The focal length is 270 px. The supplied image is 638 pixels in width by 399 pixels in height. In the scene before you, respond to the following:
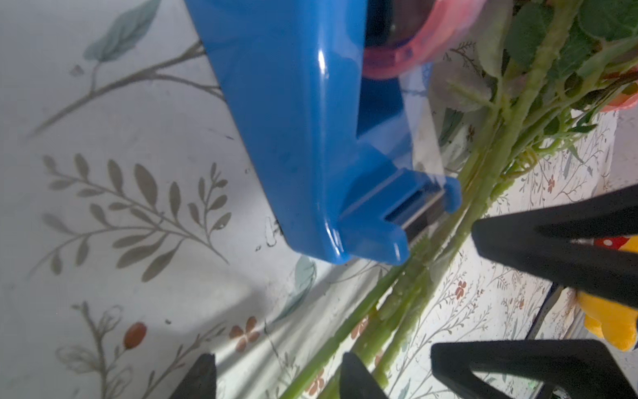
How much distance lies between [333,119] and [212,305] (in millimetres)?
66

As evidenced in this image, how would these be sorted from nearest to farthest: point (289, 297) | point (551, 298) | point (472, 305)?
1. point (289, 297)
2. point (472, 305)
3. point (551, 298)

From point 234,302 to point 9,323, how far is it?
2.22 inches

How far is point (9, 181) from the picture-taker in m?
0.053

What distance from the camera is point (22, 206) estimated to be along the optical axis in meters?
0.054

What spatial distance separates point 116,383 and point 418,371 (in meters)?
0.173

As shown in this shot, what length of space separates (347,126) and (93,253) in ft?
0.239

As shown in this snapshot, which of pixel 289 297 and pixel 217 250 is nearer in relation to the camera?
pixel 217 250

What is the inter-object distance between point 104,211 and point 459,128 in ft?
0.595

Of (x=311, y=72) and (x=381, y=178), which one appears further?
(x=381, y=178)

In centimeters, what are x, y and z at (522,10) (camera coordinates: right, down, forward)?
(9.8, -8.6, 15.3)

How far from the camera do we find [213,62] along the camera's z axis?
0.076 meters

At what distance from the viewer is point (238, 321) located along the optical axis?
0.302ft

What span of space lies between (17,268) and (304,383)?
0.106 m

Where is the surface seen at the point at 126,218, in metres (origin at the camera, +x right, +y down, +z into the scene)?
(-0.052, 0.005, 0.067)

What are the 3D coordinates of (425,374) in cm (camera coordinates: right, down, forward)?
(6.9, 10.9, 18.7)

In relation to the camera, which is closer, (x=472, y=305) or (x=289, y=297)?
(x=289, y=297)

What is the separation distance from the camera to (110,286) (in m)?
0.066

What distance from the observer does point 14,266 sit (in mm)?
54

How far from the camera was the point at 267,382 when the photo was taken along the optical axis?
103 mm

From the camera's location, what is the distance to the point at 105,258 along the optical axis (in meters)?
0.065

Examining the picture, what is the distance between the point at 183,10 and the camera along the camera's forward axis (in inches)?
2.85

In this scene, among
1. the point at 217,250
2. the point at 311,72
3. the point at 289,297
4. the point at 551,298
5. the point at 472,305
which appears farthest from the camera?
the point at 551,298
